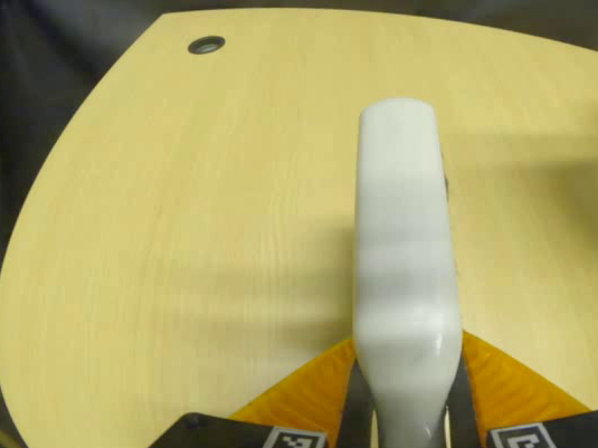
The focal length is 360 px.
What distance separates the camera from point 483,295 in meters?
0.21

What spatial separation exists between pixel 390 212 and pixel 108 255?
0.23 meters

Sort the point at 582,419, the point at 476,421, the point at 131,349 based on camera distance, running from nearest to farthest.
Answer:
the point at 582,419
the point at 476,421
the point at 131,349

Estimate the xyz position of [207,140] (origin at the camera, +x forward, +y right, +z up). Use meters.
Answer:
(0.294, -0.083, 0.078)

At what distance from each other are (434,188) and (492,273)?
0.457 feet

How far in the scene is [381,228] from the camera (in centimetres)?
12.1

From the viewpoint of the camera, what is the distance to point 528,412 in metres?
0.07

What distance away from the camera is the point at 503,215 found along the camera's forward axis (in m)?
0.24

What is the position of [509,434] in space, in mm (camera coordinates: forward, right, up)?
(63, 45, -64)

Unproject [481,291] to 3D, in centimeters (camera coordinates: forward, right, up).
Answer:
(21.4, 11.9, -5.6)

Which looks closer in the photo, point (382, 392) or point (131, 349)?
point (382, 392)

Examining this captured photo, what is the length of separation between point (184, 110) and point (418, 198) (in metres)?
0.27

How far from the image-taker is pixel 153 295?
0.23 metres

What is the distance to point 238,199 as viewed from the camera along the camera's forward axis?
0.26 metres

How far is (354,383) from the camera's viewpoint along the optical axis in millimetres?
111

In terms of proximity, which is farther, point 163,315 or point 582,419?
point 163,315

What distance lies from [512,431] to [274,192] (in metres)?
0.23

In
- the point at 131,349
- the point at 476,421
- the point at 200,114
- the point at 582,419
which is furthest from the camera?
the point at 200,114

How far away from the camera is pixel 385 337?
107 millimetres

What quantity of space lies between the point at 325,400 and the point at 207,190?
20.5 cm

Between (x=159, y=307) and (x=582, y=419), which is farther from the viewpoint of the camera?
(x=159, y=307)

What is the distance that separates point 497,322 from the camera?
201 mm
